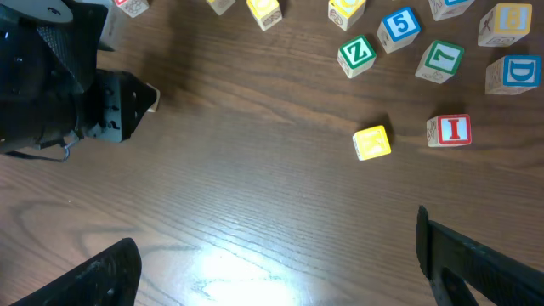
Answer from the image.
What is the two-direction offset between the gripper axis and the yellow block located at <514, 14> (inches)?
Right by 9.4 in and up by 3.2 in.

What is the two-direction offset between the gripper axis and the blue-lettered block located at <399, 30> (inches)?
Right by 5.3 in and up by 2.7 in.

Distance from the jaw tips to the yellow block located at <514, 14> along the approach axis (inches)?
9.1 in.

How far across, left or right, is the yellow cube located at <371, 141> from the jaws (inches)?
Right by 4.1 in.

